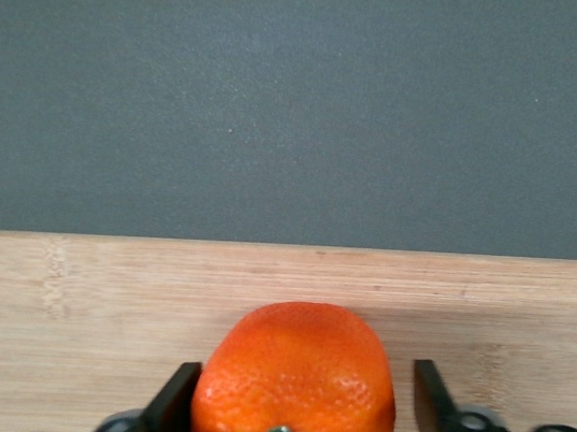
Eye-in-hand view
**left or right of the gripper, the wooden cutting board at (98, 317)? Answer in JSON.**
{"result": "left"}

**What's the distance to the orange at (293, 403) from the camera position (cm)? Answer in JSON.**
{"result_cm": 11.6}

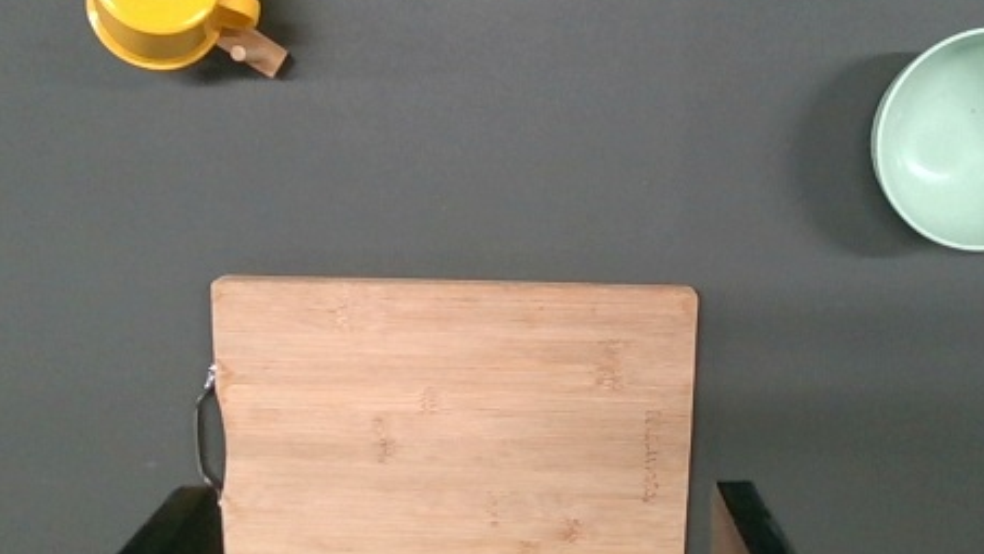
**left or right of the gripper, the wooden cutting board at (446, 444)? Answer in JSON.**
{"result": "left"}

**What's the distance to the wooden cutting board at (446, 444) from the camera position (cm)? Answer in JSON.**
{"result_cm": 59.2}

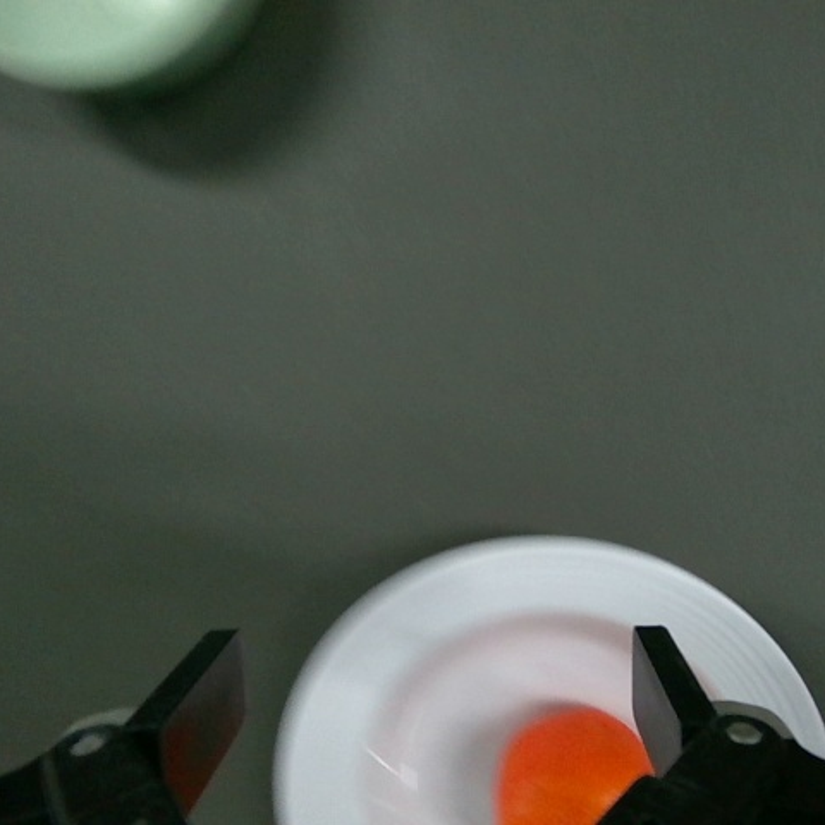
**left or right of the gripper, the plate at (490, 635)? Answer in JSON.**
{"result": "right"}

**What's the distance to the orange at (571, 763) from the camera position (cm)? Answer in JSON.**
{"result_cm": 26.1}

